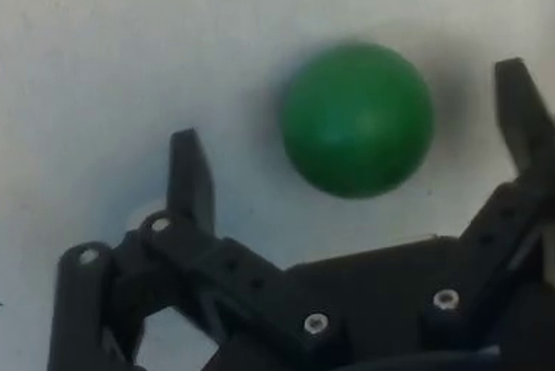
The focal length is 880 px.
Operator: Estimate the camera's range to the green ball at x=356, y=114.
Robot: Roughly 23.5 cm
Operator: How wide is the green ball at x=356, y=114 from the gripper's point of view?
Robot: Roughly 4.2 cm
